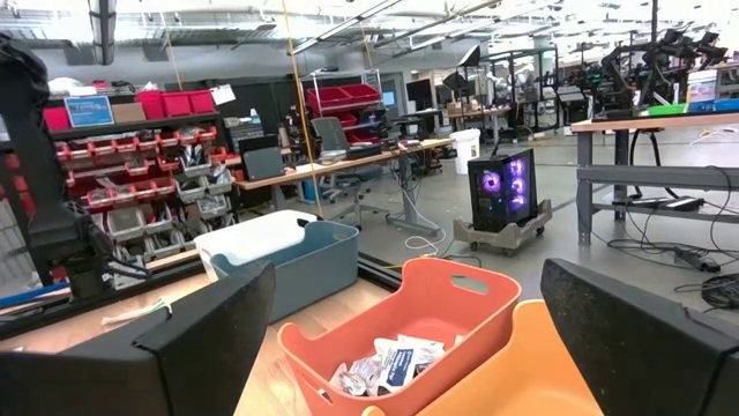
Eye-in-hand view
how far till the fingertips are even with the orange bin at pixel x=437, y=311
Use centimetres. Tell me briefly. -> Around 27.2 cm to go.
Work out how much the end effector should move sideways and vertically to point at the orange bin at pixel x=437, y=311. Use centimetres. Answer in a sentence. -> Slide 6.6 cm to the right and 20.8 cm down.
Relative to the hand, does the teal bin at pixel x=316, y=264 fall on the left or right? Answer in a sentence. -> I'd say left.
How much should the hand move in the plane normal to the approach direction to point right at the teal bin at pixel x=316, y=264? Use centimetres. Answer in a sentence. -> To center the teal bin at pixel x=316, y=264 on the tool axis, the gripper moves 8.7 cm to the left and 19.8 cm down.
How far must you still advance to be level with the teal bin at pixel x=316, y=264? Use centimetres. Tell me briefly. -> About 36.7 cm, forward only.
